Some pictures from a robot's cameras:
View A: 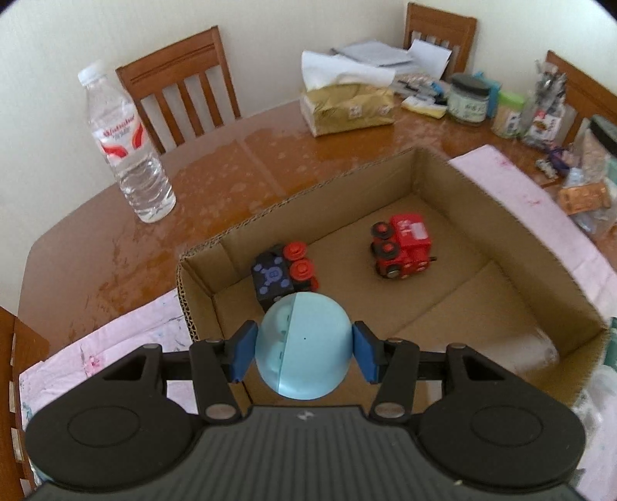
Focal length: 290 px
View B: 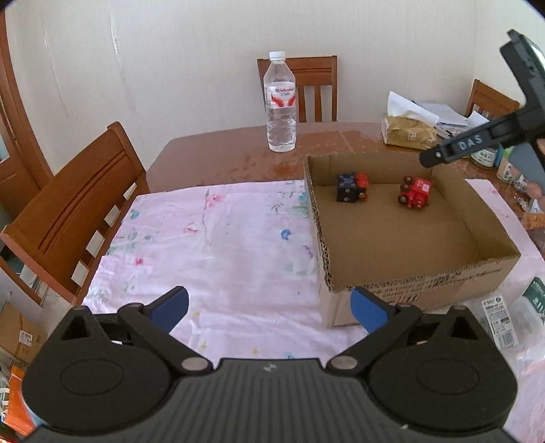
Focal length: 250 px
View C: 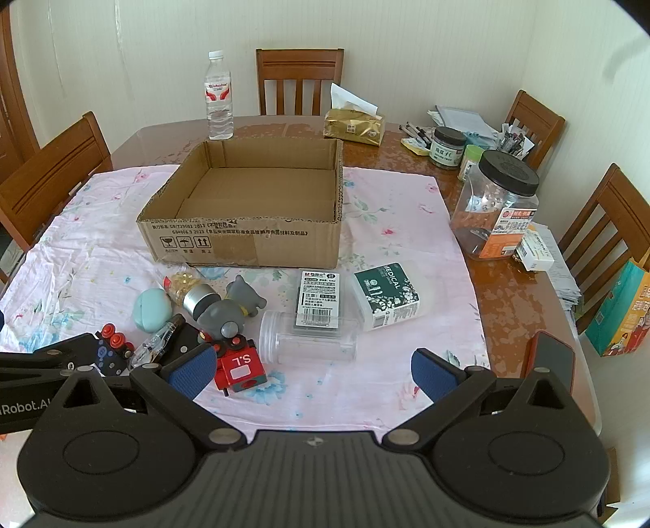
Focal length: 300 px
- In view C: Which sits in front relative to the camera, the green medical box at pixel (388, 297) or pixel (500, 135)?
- Should be the green medical box at pixel (388, 297).
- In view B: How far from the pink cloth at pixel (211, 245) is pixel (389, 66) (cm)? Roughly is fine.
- Roughly 133 cm in a straight line.
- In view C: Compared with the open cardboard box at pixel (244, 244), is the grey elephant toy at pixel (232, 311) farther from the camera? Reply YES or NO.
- NO.
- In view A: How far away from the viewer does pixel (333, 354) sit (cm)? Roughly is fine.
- The depth is 13 cm.
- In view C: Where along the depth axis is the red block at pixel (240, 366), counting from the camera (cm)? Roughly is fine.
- That's 26 cm.
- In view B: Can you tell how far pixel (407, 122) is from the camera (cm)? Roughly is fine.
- Pixel (407, 122) sits about 50 cm away.
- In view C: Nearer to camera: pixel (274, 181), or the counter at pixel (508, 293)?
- Going with the counter at pixel (508, 293).
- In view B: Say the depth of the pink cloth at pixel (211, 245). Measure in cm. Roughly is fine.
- Roughly 35 cm.
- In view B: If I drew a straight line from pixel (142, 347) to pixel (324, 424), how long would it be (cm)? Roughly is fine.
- Around 6 cm, point to point.
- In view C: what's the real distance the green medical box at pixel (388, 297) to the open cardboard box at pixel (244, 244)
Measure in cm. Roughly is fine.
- I'd say 17 cm.
